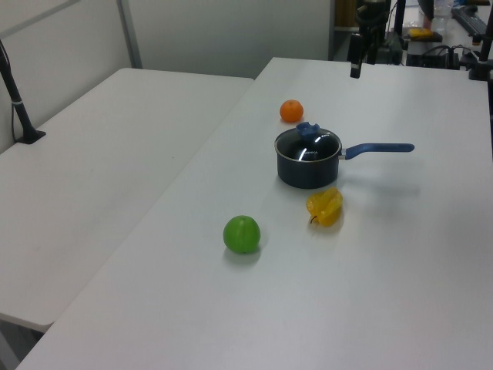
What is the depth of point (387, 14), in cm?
99.9
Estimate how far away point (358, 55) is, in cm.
101.0
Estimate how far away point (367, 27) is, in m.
1.00
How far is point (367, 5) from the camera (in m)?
1.00
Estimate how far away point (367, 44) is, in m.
1.03
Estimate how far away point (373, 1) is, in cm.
97.6
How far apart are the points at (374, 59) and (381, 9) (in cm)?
15.5
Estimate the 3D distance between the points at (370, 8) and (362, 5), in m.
0.02
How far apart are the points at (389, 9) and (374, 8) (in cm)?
3.9
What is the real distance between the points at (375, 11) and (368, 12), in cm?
1.4
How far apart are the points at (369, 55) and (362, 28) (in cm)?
12.2
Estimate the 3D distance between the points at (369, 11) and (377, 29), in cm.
8.1
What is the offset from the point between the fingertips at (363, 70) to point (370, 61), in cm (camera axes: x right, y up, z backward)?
2.3, 2.8, -2.5
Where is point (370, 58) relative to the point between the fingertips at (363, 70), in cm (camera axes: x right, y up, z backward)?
2.2, 3.3, -2.2
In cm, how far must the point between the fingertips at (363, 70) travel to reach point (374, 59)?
4.6
